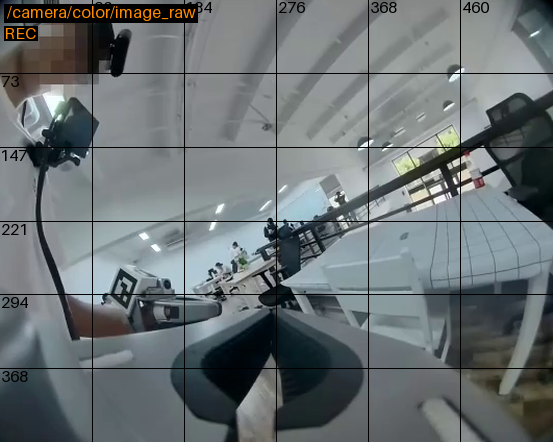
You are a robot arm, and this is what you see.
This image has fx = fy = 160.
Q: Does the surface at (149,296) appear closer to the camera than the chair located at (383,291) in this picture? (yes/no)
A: yes
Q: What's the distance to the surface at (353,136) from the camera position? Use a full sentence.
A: Judging by eye, the surface at (353,136) is 16.7 feet from the camera.
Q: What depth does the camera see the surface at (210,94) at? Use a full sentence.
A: From where the picture was taken, the surface at (210,94) is about 7.1 feet away.
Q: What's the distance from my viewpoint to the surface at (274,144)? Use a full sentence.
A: The surface at (274,144) is at a depth of 13.6 feet.
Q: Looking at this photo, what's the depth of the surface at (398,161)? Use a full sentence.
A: From where the picture was taken, the surface at (398,161) is about 16.1 feet away.
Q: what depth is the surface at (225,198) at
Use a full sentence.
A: The camera is separated from the surface at (225,198) by 10.6 feet.
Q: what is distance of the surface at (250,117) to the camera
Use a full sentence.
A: The distance from the camera to the surface at (250,117) is 10.1 feet.
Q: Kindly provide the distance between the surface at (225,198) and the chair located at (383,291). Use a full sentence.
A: The Euclidean distance from the surface at (225,198) to the chair located at (383,291) measures 10.5 feet.
